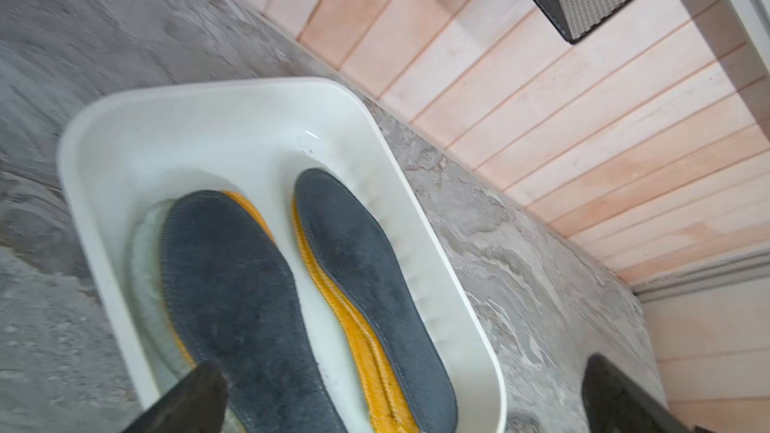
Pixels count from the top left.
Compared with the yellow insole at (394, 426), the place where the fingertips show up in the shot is higher.
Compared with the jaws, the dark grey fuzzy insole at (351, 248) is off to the left.
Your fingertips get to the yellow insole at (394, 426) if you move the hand 9 millimetres to the left, 228 millimetres down and 116 millimetres forward.
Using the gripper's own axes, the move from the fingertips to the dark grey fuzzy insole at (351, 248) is 48 millimetres to the left, 117 millimetres down and 197 millimetres forward.
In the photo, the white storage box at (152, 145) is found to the left of the gripper.
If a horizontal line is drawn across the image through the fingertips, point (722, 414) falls below it.
